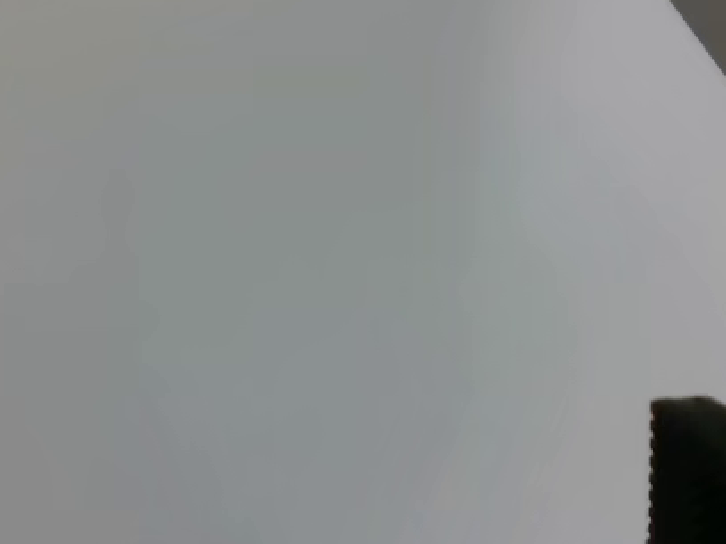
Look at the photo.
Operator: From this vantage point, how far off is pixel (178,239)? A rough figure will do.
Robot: 43 cm.
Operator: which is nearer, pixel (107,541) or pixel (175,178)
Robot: Pixel (107,541) is nearer the lens.
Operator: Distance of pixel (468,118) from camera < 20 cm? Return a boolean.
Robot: False
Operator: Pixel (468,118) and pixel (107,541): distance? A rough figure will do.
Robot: It comes to 23 cm.
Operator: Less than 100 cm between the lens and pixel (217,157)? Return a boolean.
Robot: True
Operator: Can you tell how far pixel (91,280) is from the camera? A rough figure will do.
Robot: It's roughly 42 cm from the lens.
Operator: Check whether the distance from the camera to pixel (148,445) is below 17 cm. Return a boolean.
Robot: False
